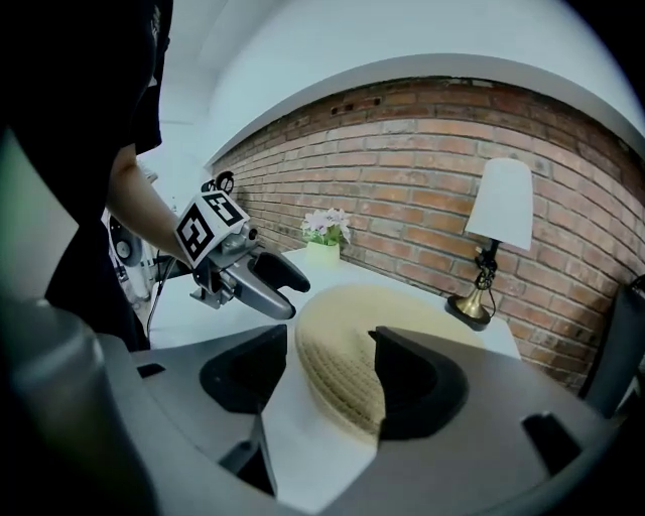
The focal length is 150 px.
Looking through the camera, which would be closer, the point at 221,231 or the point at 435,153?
the point at 221,231

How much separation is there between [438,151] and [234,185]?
1630mm

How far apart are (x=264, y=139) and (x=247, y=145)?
0.31 m

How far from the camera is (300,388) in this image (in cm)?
17.5

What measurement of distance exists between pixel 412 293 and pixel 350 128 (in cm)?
64.8

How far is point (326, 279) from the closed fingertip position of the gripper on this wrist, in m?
0.36

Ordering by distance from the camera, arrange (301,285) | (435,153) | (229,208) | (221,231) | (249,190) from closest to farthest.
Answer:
(221,231)
(229,208)
(301,285)
(435,153)
(249,190)

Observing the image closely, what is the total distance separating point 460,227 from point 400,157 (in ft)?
0.94

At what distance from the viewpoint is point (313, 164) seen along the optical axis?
2.135 ft

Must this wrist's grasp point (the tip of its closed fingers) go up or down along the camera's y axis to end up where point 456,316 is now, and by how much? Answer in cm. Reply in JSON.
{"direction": "down", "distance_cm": 10.4}

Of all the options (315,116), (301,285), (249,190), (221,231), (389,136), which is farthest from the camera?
(249,190)

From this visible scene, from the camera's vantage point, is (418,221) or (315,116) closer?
(418,221)

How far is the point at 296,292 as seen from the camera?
39.0 cm

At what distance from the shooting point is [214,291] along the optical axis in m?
0.17

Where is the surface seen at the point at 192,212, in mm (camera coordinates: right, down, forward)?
(-157, -50, 144)

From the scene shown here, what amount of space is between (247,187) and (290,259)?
0.93 m

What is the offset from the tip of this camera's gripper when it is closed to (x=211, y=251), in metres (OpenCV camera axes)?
(-0.129, -0.056, 0.050)

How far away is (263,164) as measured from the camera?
36.09 inches

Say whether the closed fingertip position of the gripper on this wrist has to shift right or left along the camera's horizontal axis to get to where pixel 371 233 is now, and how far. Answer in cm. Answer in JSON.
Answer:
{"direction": "right", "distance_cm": 17.6}

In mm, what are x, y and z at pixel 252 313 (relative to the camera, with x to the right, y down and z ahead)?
(-157, 130, 298)

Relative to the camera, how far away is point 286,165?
0.77 meters

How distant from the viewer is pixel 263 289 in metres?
0.16

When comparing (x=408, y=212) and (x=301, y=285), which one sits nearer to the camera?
(x=301, y=285)

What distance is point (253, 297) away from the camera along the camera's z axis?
0.523 feet

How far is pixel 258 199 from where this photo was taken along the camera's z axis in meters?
1.03

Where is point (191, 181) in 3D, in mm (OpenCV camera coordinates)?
(-1908, -1032, 1640)

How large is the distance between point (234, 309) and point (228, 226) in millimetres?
221
